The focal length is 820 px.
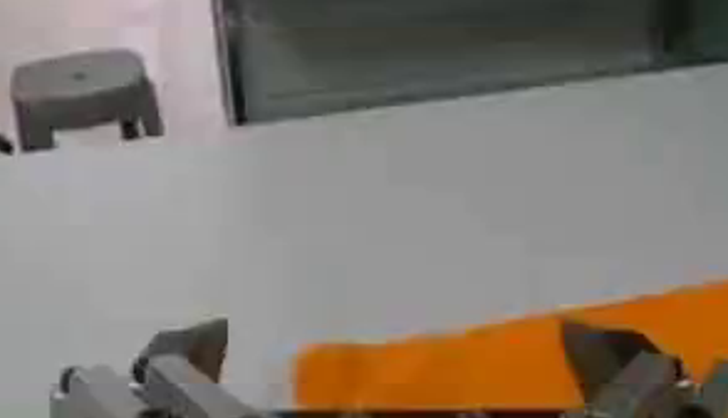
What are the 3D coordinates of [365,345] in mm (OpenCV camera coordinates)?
(0, 55, 339)

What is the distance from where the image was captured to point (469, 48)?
65.46 inches

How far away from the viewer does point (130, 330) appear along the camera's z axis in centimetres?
36.0

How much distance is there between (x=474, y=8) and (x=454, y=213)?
1.267 meters

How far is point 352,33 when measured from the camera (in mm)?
1596

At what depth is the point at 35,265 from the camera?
0.408 meters

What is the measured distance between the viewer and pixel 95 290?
387 millimetres

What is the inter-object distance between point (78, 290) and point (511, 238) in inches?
8.32

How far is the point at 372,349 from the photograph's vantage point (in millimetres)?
337

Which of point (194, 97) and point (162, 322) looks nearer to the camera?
point (162, 322)

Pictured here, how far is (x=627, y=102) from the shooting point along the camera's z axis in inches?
21.65

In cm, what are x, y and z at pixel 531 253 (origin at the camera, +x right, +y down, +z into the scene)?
(8.0, 2.1, 39.9)

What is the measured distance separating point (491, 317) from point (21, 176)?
11.94 inches

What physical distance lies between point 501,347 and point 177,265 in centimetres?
16.3

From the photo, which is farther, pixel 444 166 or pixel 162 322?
pixel 444 166

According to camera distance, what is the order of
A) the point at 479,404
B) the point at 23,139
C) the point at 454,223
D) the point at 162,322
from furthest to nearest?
the point at 23,139
the point at 454,223
the point at 162,322
the point at 479,404

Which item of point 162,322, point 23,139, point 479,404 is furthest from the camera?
point 23,139

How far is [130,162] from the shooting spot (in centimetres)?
50.4

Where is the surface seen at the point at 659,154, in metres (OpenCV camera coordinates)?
(0.174, -0.033, 0.483)

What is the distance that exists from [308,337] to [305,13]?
128.5 cm

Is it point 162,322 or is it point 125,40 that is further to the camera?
point 125,40

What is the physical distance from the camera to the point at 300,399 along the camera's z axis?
31.4 centimetres

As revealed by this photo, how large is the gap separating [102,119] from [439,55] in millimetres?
674
